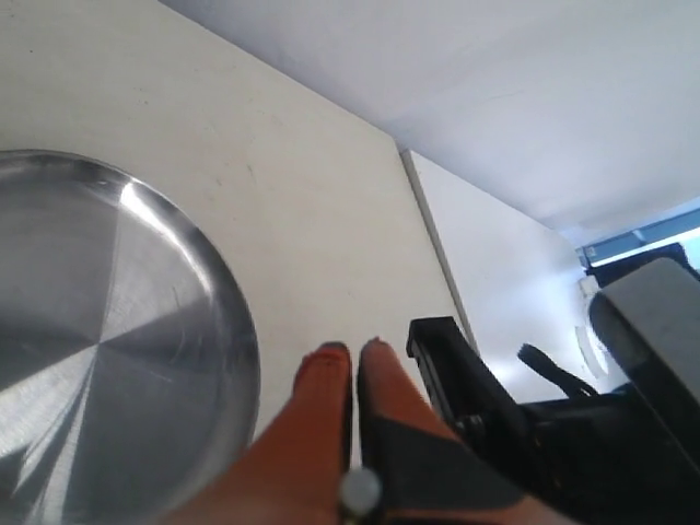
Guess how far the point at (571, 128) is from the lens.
Looks like 1043 millimetres.
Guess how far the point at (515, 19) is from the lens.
Looks like 731 millimetres.
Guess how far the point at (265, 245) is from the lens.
Looks like 513 millimetres.
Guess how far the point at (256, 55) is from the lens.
Looks like 662 millimetres.
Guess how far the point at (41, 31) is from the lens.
Looks like 407 millimetres.
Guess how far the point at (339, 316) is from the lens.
Looks like 568 millimetres.
